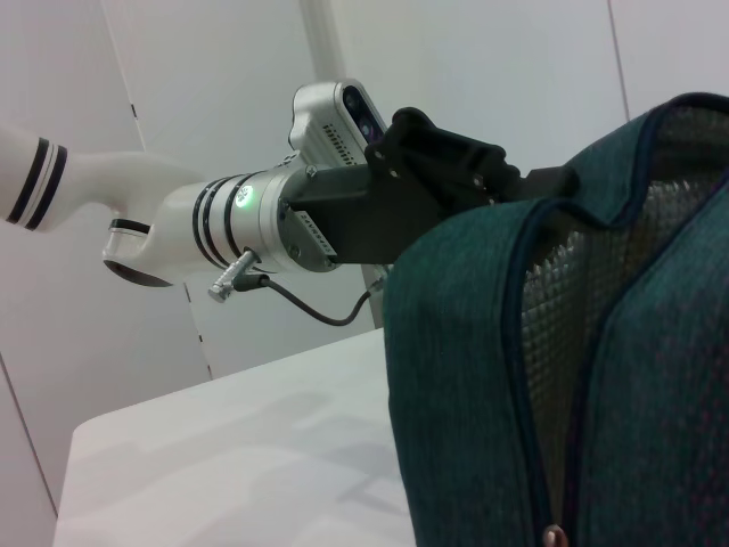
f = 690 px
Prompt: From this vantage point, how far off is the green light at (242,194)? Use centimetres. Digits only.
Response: 35.6

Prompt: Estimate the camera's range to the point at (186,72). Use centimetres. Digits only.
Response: 149.3

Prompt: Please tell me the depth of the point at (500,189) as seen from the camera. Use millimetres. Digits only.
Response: 275

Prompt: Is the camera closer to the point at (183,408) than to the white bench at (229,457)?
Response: no

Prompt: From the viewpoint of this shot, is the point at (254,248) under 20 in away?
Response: yes

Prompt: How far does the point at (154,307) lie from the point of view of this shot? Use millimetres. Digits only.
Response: 1581

